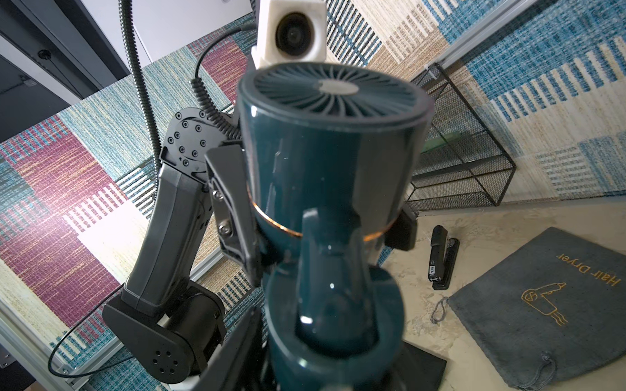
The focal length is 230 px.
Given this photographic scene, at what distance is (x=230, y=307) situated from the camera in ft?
2.35

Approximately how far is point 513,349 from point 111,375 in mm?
885

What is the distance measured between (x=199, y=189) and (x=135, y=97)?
2.109 feet

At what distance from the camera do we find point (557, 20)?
37.2 centimetres

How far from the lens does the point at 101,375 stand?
597 mm

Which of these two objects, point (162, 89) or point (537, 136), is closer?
point (537, 136)

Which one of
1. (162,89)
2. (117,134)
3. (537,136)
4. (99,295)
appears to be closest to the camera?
(537,136)

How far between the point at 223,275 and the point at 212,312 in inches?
15.38

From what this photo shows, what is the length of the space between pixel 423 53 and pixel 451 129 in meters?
0.20

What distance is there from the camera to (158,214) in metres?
0.26

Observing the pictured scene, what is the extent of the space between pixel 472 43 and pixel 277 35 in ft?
1.58

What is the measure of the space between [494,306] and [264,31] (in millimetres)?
554

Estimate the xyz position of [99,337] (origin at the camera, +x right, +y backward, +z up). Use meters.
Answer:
(-0.550, -0.606, -0.341)

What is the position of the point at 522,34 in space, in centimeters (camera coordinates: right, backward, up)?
(37.7, -41.2, 27.2)

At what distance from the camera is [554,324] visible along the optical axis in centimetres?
35.7

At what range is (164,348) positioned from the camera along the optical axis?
10.97 inches

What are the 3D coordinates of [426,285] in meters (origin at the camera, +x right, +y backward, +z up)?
(0.288, -0.599, -0.212)

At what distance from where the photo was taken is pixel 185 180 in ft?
0.82

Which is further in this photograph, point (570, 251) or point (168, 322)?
point (570, 251)

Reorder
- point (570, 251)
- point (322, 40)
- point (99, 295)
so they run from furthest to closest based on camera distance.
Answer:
1. point (99, 295)
2. point (570, 251)
3. point (322, 40)

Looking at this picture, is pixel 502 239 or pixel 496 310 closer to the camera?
pixel 496 310

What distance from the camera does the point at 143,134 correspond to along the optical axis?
2.216ft

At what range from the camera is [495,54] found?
45.8 cm
